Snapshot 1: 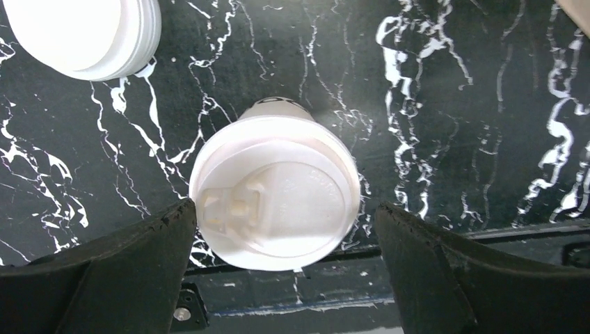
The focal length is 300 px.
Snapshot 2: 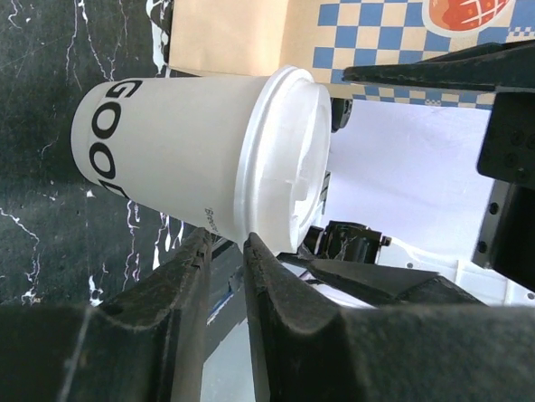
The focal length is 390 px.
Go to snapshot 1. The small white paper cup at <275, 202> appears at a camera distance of 5.7 inches.
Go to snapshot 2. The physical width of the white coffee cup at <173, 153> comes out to 2.6 inches.
